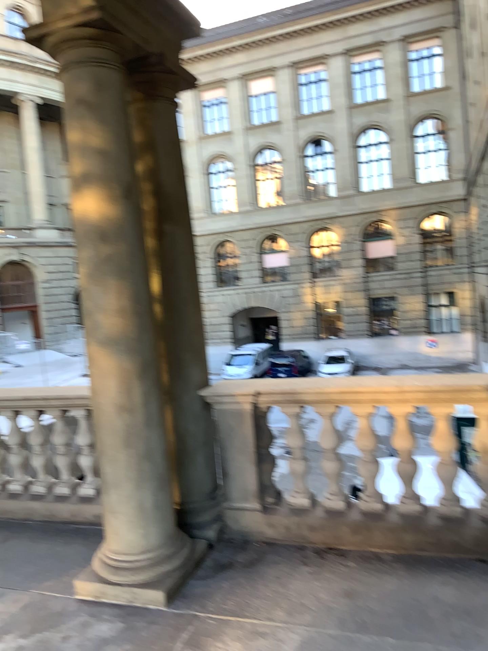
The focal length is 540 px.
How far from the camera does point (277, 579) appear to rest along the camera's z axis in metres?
2.98

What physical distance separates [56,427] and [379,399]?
242 cm

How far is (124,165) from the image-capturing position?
117 inches

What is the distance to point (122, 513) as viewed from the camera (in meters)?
3.00

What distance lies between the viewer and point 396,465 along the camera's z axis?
329cm

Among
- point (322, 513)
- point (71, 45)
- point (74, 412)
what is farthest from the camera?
point (74, 412)

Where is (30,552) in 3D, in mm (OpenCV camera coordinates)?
(-1423, 1564, 3611)

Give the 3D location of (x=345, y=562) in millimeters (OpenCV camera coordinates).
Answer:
(595, 1410, 3121)

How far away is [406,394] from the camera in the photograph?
3135 millimetres

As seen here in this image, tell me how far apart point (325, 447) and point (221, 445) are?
2.26 ft

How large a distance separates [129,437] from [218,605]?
98 cm

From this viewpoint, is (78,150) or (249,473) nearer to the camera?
(78,150)

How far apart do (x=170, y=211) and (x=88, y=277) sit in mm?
862

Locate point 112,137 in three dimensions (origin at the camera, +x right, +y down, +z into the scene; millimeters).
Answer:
(-713, -984, 2932)

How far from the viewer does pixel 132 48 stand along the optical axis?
10.0 ft

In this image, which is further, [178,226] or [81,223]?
[178,226]

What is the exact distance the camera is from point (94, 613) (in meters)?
2.83

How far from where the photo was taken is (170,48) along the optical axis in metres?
3.42

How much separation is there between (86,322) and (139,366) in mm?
379

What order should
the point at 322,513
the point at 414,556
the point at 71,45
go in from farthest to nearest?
the point at 322,513 > the point at 414,556 > the point at 71,45

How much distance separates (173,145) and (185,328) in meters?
1.23

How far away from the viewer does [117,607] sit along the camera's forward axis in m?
2.86

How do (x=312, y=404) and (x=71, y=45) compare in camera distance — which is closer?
(x=71, y=45)
